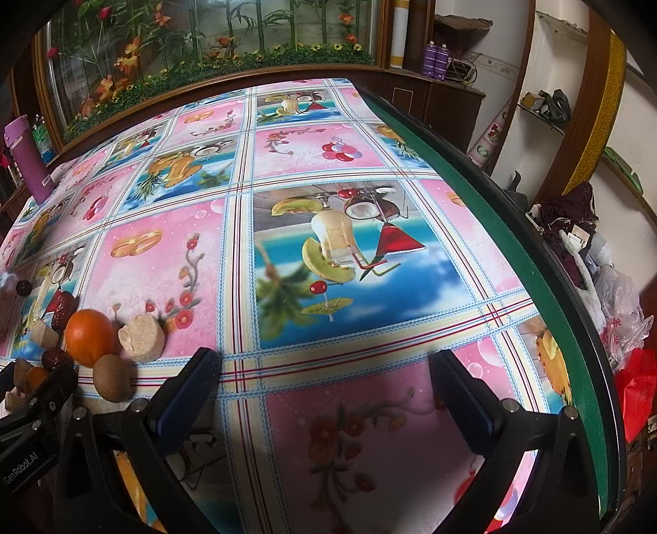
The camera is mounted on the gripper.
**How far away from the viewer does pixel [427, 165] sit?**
0.226 m.

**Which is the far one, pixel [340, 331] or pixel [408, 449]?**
Pixel [340, 331].

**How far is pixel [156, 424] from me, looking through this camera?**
0.055 m.

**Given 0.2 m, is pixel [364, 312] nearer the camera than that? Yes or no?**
Yes.

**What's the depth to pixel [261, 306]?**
0.130 m.

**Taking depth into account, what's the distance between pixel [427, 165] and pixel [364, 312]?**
0.185 m.

